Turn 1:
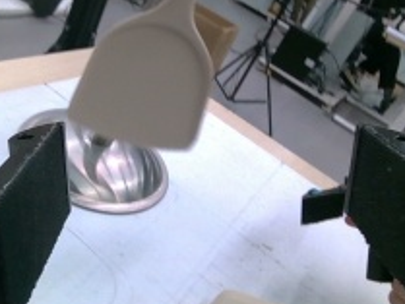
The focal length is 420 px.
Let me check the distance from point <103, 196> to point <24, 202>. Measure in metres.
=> Approximately 0.28 m.
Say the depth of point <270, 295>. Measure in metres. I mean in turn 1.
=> Approximately 0.36 m.
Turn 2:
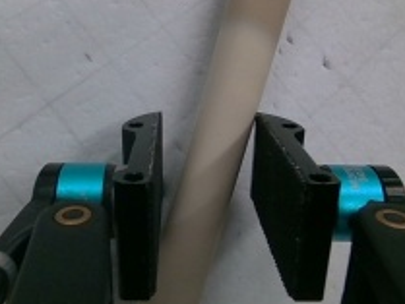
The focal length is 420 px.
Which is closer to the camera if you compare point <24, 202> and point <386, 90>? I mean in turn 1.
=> Point <24, 202>.
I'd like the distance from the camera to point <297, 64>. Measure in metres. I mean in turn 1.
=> Approximately 3.05 m.
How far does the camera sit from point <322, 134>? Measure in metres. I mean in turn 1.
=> Approximately 2.67 m.
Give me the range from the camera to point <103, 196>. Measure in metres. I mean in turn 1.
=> Approximately 0.35 m.
